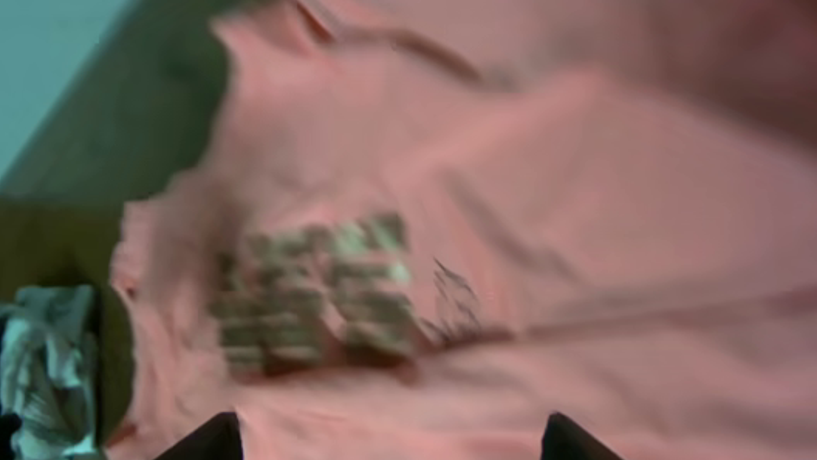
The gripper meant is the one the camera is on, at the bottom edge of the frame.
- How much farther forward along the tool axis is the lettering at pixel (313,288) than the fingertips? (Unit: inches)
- 8.5 inches
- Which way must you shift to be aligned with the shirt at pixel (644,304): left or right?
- right
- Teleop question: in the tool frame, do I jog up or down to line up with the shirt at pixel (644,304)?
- down
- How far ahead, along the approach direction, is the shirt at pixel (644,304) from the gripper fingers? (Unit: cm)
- 10.1 centimeters
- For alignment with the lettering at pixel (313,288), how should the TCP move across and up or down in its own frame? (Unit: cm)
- left: 5.2 centimeters, then down: 7.4 centimeters
